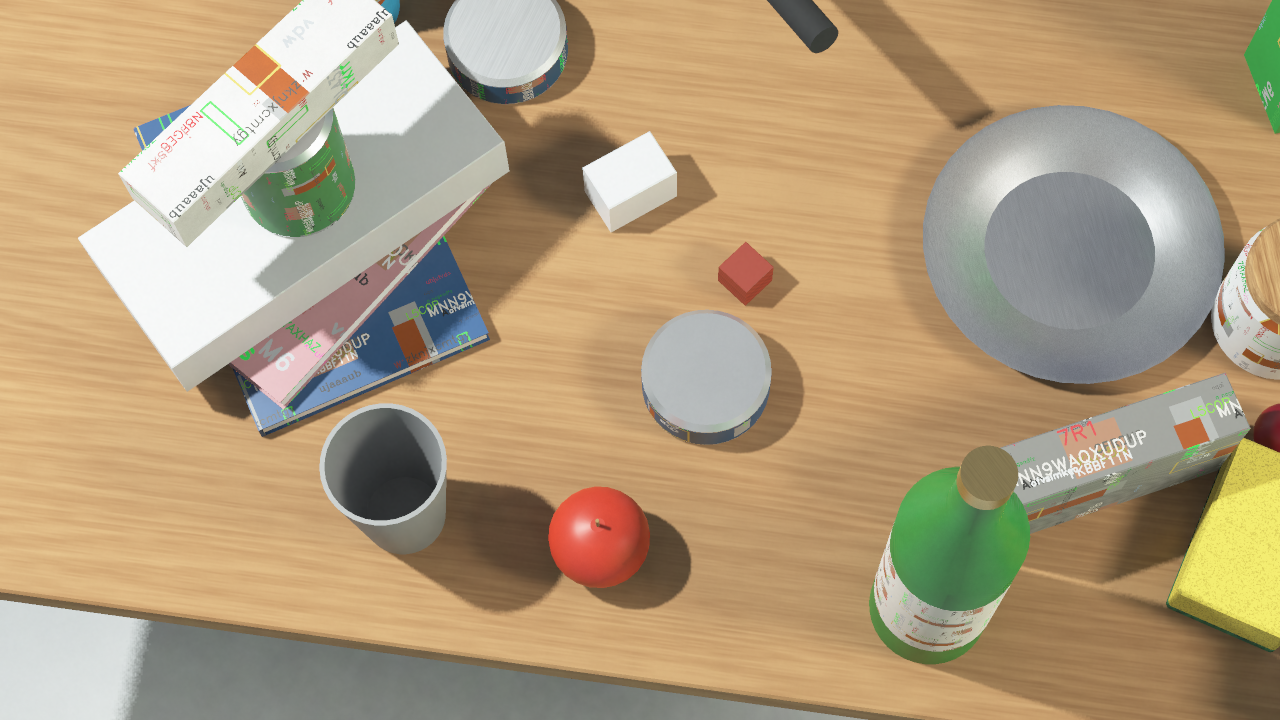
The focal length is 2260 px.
### the depth at the can at (706, 377)? Reply in plain English.
Maybe 5 feet.

### Give the depth of the plate at (1073, 244) relative to the camera. Reply in plain English.
Approximately 5 feet.

### From the camera, how far is the bottle at (950, 558)? Reply in plain English.
4 feet.

### Give me the range from the camera to the cup at (388, 475). Reply in plain English.
That's 5 feet.

### For this image, determine the depth of point (1188, 426). Reply in plain English.
5 feet, roughly.

